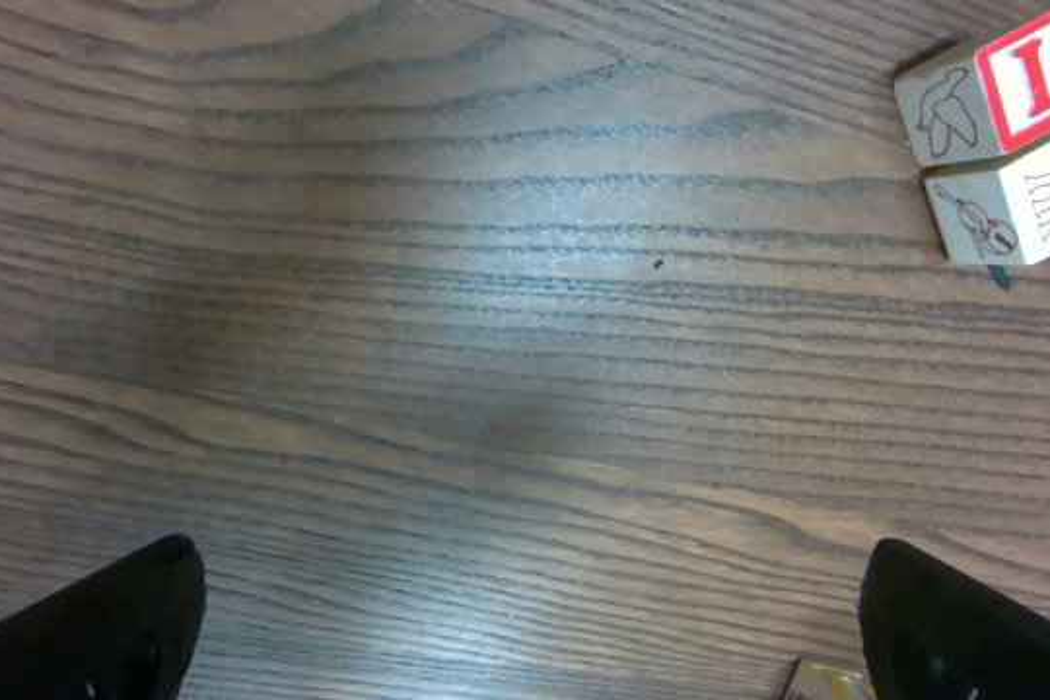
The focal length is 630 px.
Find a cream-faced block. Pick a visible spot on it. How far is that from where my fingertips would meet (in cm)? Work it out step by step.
Where the fingertips would meet: pixel (518, 575), depth ≈ 9.5 cm
Cream-faced block: pixel (1019, 205), depth ≈ 17.7 cm
Ahead = object depth − fingertip depth = 17.7 − 9.5 = 8.2 cm
Right of the fingertips ≈ 14.1 cm
Down from the fingertips ≈ -7.5 cm
Distance = √(ahead² + right² + down²) = √(8.2² + 14.1² + (-7.5)²) = 18.0 cm
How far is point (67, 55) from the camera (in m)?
0.159
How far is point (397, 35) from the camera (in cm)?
17.1
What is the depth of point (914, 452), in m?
0.220
